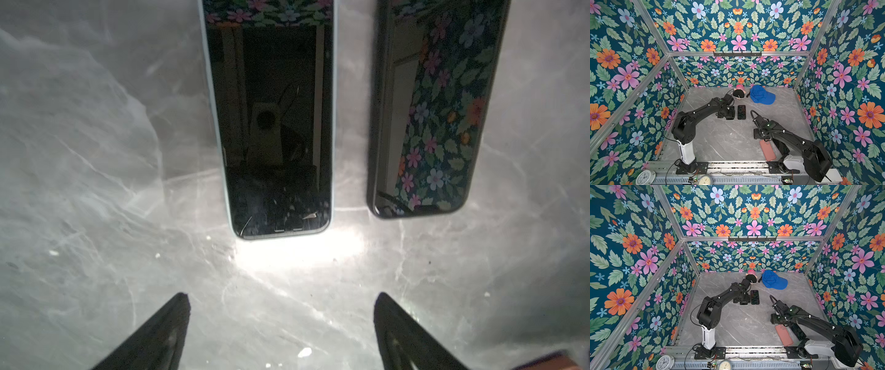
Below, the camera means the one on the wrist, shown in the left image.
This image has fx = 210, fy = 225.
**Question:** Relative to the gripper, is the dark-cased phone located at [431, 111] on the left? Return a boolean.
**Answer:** False

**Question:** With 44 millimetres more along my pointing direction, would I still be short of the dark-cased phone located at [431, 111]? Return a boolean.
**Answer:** True

